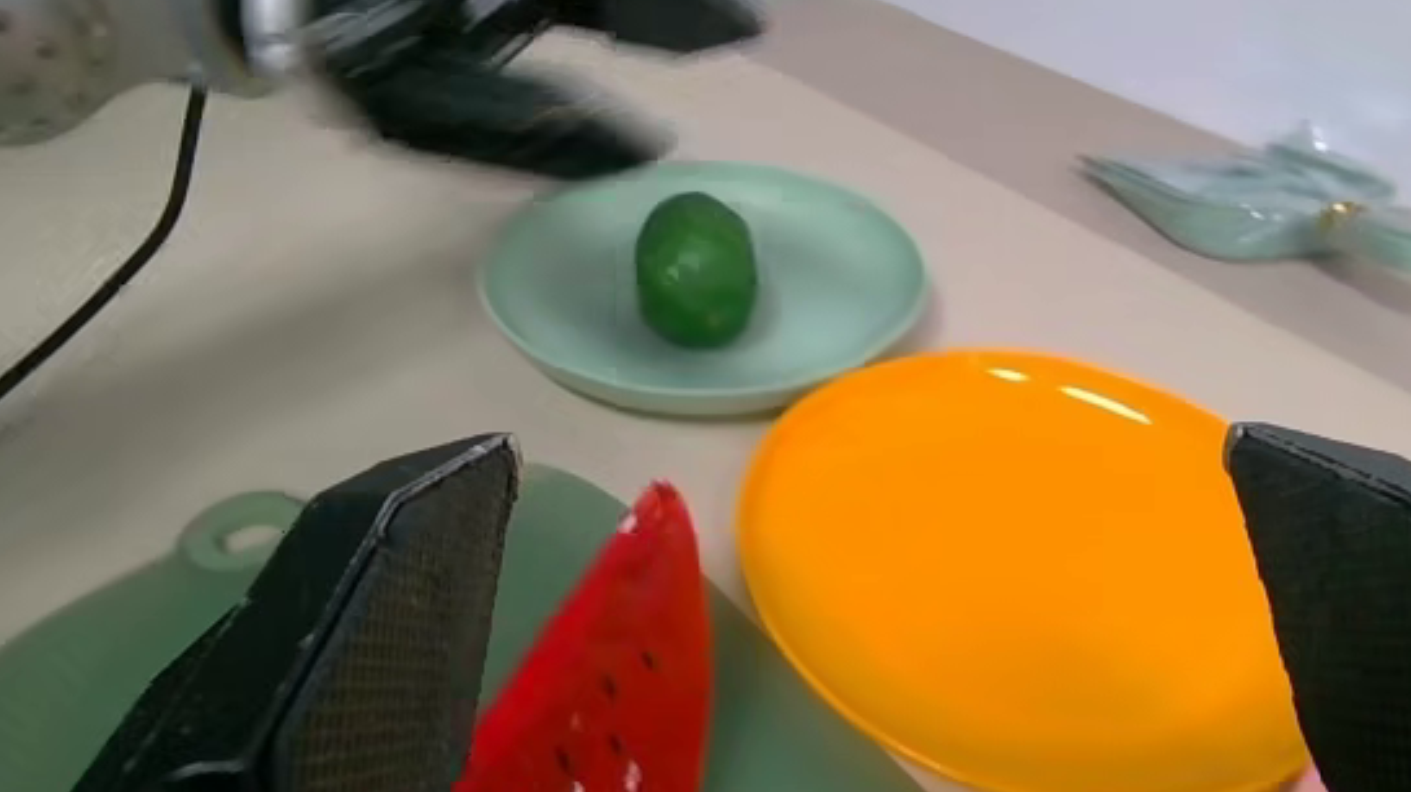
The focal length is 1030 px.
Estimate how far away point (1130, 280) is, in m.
0.496
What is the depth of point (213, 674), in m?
0.061
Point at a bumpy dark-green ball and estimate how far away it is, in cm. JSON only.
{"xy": [700, 270], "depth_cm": 41.5}
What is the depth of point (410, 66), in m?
0.276
